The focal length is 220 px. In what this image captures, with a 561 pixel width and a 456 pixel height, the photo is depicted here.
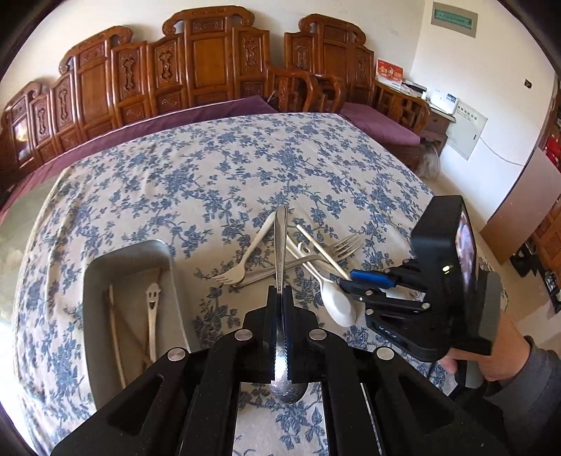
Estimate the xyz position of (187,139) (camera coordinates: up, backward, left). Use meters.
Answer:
(0.253, -0.475, 0.237)

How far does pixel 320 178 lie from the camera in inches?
15.84

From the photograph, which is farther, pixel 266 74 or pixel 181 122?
pixel 266 74

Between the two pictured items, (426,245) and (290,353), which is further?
(426,245)

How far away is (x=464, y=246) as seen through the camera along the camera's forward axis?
10.7 centimetres

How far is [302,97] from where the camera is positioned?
78.3 centimetres

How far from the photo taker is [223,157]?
1.392 ft

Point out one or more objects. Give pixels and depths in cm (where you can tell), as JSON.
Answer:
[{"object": "steel spoon", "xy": [281, 252]}, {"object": "grey tray", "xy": [105, 274], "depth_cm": 20.7}, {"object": "floral tablecloth", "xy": [210, 168], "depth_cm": 39.6}]

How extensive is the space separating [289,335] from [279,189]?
1.022 ft

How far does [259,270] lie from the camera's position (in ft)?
0.870

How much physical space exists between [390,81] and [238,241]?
178.7 centimetres

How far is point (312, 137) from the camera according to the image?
52.2 centimetres

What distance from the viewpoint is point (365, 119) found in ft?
3.081

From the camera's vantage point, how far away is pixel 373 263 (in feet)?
0.941

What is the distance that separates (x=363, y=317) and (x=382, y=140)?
953 mm

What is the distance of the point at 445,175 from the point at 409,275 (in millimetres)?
1836

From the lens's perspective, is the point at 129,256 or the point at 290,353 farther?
the point at 129,256

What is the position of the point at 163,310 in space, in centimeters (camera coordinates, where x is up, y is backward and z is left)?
(-8.4, -21.7, 13.7)
